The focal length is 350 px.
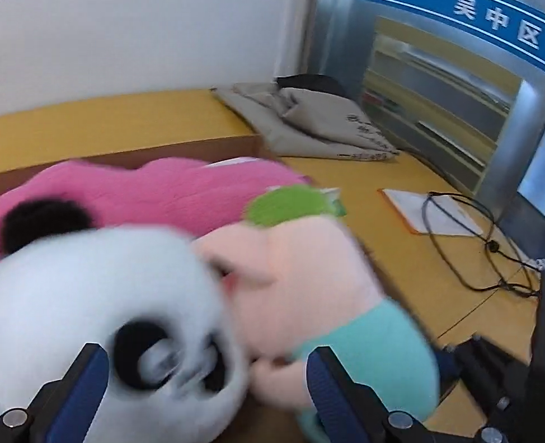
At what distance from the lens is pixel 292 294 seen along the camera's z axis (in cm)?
17.6

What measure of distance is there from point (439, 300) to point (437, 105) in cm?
50.3

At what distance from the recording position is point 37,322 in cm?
10.3

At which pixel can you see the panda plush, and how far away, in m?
[91, 317], 0.113 m

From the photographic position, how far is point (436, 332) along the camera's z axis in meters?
0.339

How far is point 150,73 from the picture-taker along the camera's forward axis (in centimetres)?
73.9

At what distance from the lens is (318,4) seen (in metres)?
0.820

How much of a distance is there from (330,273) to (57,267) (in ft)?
0.435

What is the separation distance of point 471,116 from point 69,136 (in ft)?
2.623

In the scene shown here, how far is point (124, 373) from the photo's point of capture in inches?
4.57

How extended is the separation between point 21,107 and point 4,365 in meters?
0.757

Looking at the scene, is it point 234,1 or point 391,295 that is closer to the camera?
point 391,295

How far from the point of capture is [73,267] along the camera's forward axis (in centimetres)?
11.9

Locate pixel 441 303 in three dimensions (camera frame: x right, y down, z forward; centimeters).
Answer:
(21.2, 9.3, 37.7)

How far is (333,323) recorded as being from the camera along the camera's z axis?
0.566ft

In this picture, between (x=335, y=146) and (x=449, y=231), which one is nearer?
(x=449, y=231)

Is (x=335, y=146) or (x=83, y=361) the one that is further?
(x=335, y=146)

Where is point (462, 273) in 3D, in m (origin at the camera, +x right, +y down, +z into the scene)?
(0.278, 0.065, 0.438)
